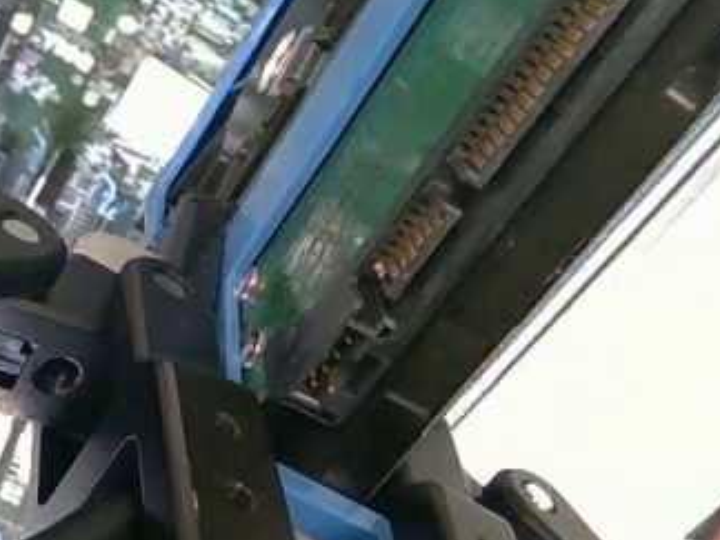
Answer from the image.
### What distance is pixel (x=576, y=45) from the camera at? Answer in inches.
3.7 in or so.

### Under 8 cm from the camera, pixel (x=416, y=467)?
no

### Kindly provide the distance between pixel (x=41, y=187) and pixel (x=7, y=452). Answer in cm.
Estimated: 14.8 cm.

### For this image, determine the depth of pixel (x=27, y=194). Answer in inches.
Its depth is about 18.2 in.

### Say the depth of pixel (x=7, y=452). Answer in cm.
It's roughly 46.3 cm from the lens.

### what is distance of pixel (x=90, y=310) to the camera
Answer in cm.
Close to 10.8 cm.

